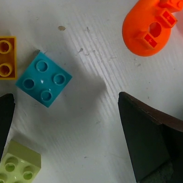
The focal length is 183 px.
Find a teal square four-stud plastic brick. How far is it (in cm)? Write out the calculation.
Position in the image: (44, 78)
Opposite edges: (27, 67), (60, 92)
Size in pixels = √((60 − 27)² + (92 − 67)²) = 41 px
Actual size ≈ 3.1 cm
Depth = focal length × actual size ÷ size in pixels = 183 × 3.1 ÷ 41 = 13.8 cm
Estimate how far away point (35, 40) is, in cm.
14.9
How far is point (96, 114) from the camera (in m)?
0.17
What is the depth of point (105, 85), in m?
0.17
